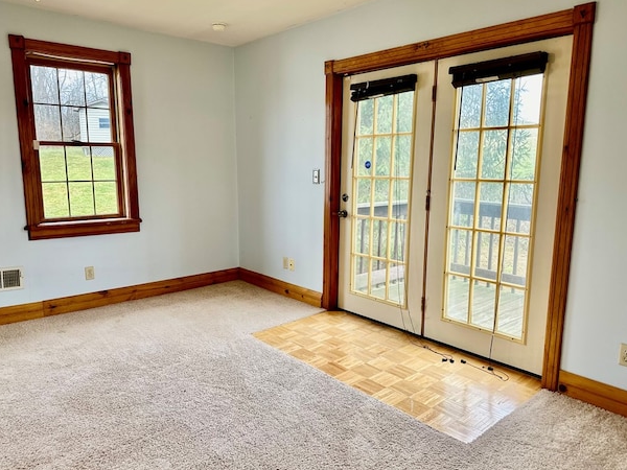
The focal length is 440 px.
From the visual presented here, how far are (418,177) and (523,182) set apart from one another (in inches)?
29.3

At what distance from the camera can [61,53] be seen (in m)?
3.58

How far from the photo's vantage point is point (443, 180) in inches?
118

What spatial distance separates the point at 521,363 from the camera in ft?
8.96

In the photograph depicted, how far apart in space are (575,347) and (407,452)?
1186 millimetres

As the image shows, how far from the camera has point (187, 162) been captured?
443 cm

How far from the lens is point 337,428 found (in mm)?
2165

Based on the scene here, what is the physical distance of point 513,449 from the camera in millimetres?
2015

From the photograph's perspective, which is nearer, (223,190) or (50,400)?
(50,400)

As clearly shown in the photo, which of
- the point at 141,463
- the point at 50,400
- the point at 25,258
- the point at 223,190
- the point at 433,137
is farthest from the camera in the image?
the point at 223,190

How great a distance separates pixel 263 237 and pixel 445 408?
8.86 ft

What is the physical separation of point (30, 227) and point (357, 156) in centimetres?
273

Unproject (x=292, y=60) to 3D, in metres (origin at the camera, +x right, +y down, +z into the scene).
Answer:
(-0.19, -1.59, 3.97)

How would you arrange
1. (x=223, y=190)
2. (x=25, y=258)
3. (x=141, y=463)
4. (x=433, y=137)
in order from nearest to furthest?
1. (x=141, y=463)
2. (x=433, y=137)
3. (x=25, y=258)
4. (x=223, y=190)

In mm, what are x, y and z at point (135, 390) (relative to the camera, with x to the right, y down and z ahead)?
(-1024, 891, 2522)

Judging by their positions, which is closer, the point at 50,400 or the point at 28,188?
the point at 50,400

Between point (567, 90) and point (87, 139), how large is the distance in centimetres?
367

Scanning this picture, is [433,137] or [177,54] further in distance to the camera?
[177,54]

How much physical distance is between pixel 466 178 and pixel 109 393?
2.54m

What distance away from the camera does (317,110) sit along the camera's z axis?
3811 mm

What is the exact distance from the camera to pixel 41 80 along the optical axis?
358 cm

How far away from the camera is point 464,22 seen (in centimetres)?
276

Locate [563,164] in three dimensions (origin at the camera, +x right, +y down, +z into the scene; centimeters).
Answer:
(136, -38, 238)
